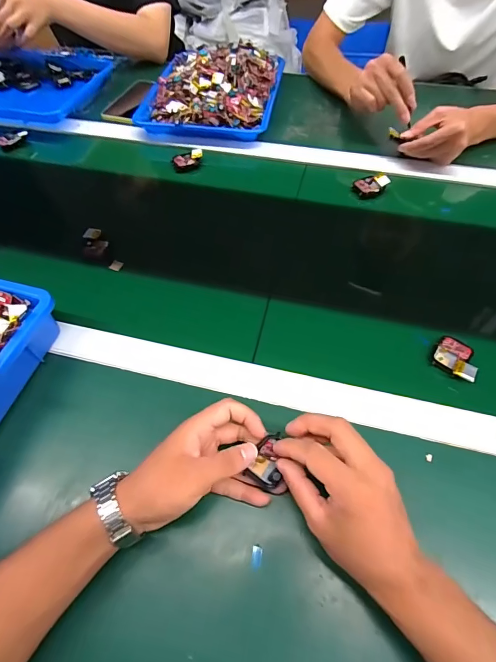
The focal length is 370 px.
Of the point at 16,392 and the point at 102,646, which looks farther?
the point at 16,392

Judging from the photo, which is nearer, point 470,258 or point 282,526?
point 282,526

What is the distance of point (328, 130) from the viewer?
2.186 ft

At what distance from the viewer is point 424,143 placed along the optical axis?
1.830 ft

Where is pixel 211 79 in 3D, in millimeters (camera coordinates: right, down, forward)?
(-68, -473, 687)

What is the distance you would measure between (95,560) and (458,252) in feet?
3.958

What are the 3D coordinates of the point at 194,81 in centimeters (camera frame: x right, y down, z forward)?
(-10.2, -47.7, 69.7)

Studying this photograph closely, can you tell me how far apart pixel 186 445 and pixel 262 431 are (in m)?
0.068

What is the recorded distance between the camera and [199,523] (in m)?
0.337

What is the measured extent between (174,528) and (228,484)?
6.5 cm

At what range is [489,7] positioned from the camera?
654 mm

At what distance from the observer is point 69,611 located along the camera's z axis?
29.2 cm

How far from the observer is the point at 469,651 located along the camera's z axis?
23.0 centimetres

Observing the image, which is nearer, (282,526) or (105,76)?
(282,526)

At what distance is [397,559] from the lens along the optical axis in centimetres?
25.8

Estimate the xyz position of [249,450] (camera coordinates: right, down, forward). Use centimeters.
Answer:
(0.1, 10.0, 30.6)

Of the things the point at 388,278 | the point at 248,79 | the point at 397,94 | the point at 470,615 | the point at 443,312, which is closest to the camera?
the point at 470,615

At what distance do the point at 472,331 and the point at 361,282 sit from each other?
0.309 m

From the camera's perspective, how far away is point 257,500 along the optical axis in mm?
326

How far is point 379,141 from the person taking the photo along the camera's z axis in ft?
2.385

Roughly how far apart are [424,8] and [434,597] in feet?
3.048

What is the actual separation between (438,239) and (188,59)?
0.874 metres

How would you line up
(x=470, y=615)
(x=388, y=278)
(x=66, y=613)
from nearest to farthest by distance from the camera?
1. (x=470, y=615)
2. (x=66, y=613)
3. (x=388, y=278)
